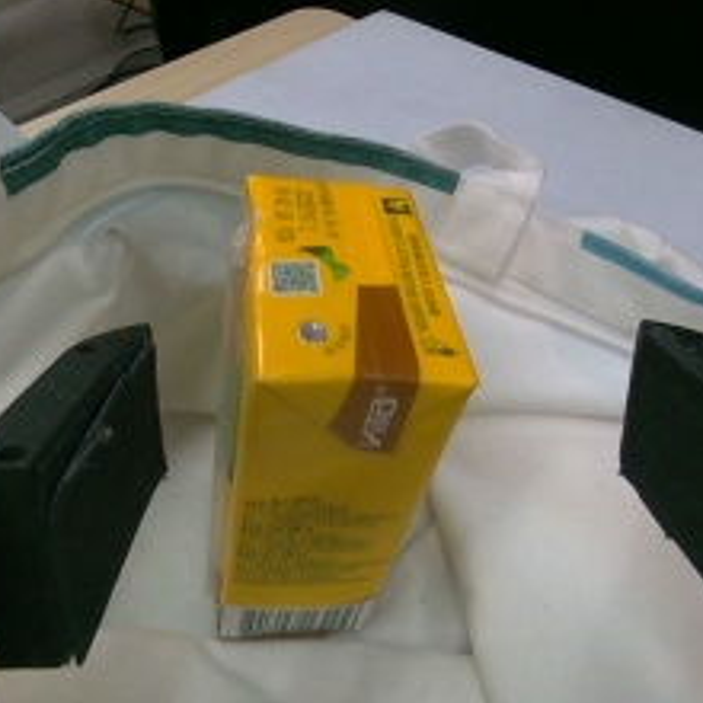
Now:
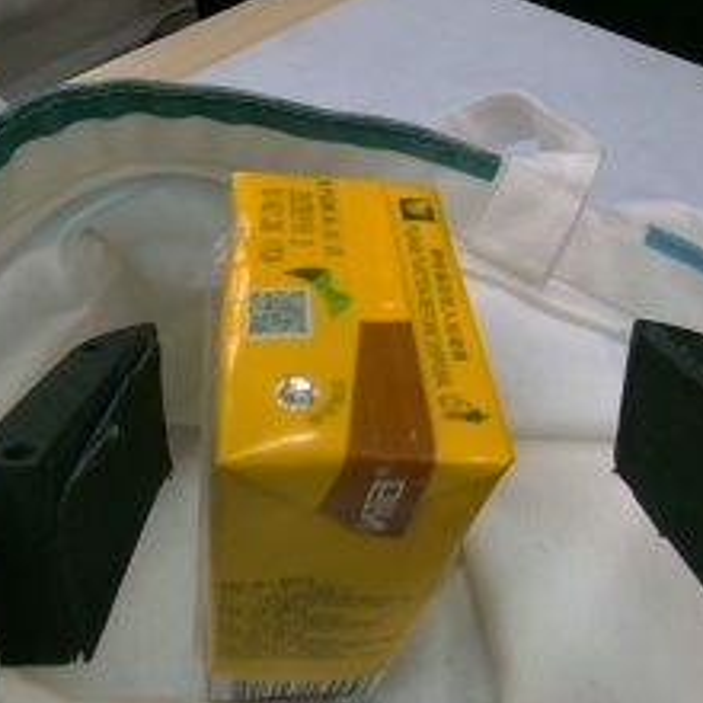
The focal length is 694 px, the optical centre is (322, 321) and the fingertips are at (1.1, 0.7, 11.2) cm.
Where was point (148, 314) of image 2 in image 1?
[157, 307]
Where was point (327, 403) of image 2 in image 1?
[337, 340]
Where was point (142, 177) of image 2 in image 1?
[155, 187]
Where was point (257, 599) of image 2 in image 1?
[273, 517]
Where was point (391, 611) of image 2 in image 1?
[380, 531]
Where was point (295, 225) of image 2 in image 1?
[302, 215]
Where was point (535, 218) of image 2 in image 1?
[489, 226]
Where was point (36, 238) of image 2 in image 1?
[68, 236]
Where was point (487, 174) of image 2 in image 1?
[448, 188]
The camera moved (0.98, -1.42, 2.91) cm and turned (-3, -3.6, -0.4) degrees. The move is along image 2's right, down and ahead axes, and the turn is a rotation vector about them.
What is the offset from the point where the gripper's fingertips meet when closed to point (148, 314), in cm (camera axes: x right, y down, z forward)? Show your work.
Match in image 1: (157, 307)
Lens distortion: small
Without the rotation = (157, 307) rotated by (3, 3.6, 0.4) degrees = (202, 270)
Disparity in x = 202 - 148 = 54 px
Pixels from centre = 202 - 322 = -120 px
Depth = (focal length × move right - pixels from centre × move ahead) / disparity = (694 × 0.98 - (-120) × 2.91) / 54 = (680.12 - (-349.2)) / 54 = 1029.32 / 54 = 19.1 cm
Right of the camera = (x - centre x) × depth / focal length = (148 - 322) × 19.1 / 694 = -4.8 cm
Down from the camera = (y - centre y) × depth / focal length = (314 - 321) × 19.1 / 694 = -0.2 cm
Offset = (right, down, depth) - fingertips = (-4.8, -0.2, 19.1) - (1.1, 0.7, 11.2) = (-5.9, -0.9, 7.9) cm
Would the fingertips close on that exact spot? no
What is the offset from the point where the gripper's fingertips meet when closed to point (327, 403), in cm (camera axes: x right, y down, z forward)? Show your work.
Match in image 1: (337, 340)
Lens distortion: small
Without the rotation = (337, 340) rotated by (3, 3.6, 0.4) degrees = (381, 304)
Disparity in y = 304 - 403 = -99 px
Pixels from centre = 304 - 321 = -17 px
Depth = (focal length × move down - pixels from centre × move ahead) / disparity = (694 × (-1.42) - (-17) × 2.91) / (-99) = (-985.48 - (-49.47)) / (-99) = -936.01 / (-99) = 9.5 cm
Right of the camera = (x - centre x) × depth / focal length = (327 - 322) × 9.5 / 694 = 0.1 cm
Down from the camera = (y - centre y) × depth / focal length = (403 - 321) × 9.5 / 694 = 1.1 cm
Offset = (right, down, depth) - fingertips = (0.1, 1.1, 9.5) - (1.1, 0.7, 11.2) = (-1.0, 0.4, -1.7) cm
Would the fingertips close on that exact spot? yes
